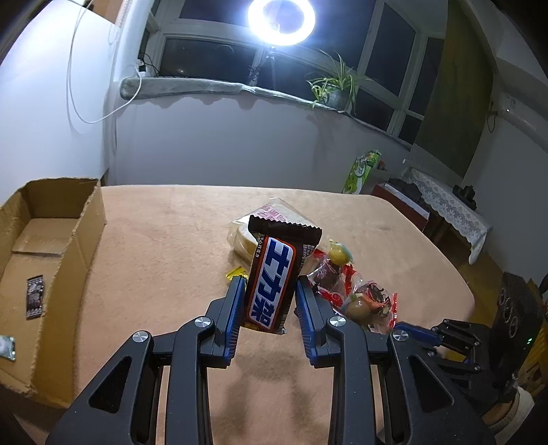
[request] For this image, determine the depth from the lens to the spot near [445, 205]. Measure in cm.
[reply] 93.9 centimeters.
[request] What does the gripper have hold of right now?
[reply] A wrapped candy bar
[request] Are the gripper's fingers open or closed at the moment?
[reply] Closed around an object
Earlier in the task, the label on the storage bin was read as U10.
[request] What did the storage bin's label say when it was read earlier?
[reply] U10
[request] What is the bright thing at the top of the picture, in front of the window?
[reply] A ring light
